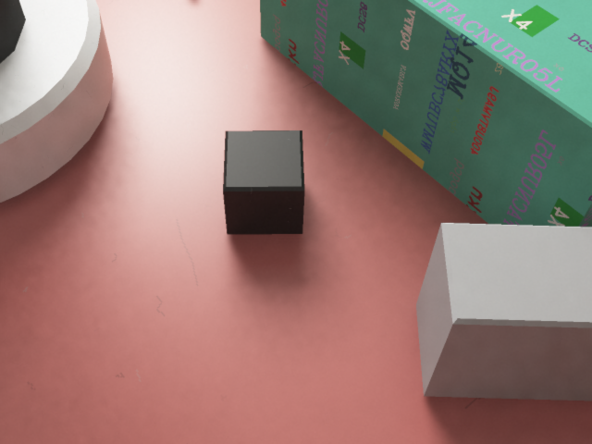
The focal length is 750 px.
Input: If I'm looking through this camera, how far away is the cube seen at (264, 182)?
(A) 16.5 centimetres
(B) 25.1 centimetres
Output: B
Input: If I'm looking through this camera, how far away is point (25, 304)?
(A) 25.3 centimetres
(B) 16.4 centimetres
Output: A
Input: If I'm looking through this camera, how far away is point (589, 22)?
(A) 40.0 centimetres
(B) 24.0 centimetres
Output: B
